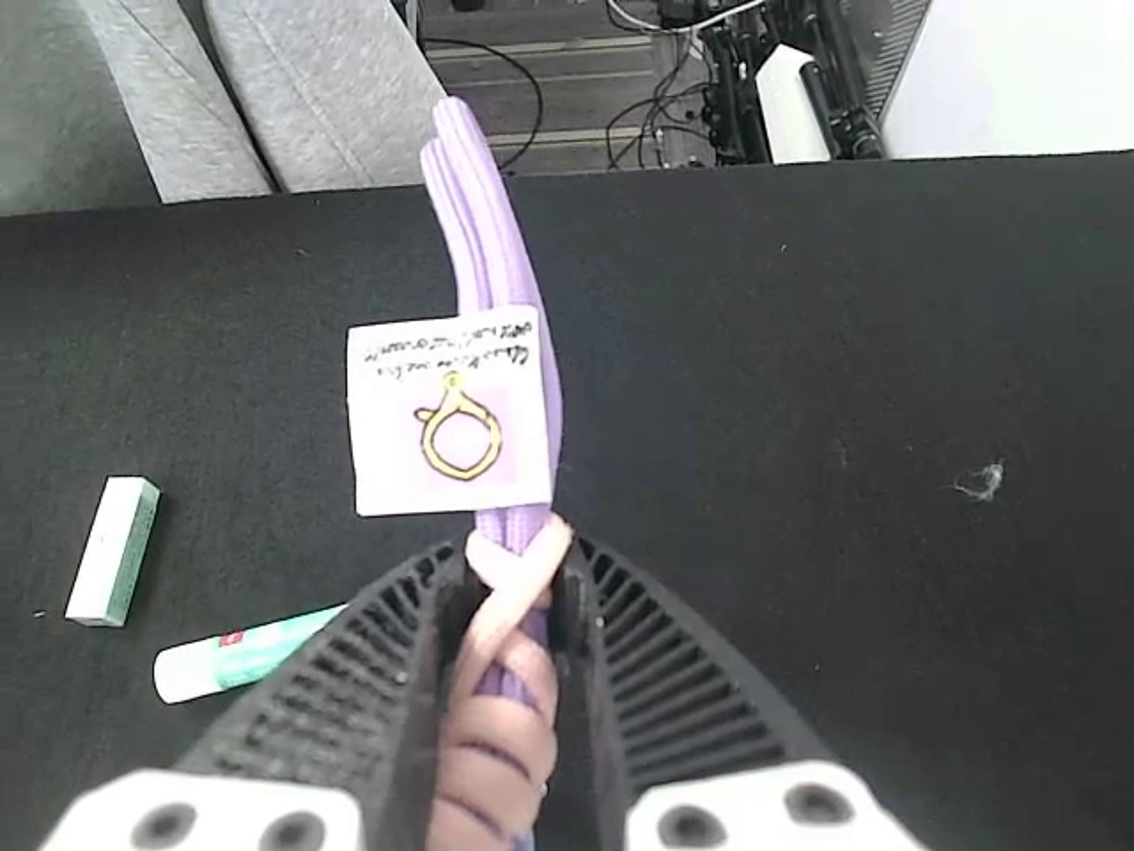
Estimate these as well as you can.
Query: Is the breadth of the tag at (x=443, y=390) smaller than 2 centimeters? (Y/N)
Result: N.
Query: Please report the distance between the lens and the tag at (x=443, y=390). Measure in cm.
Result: 13.0
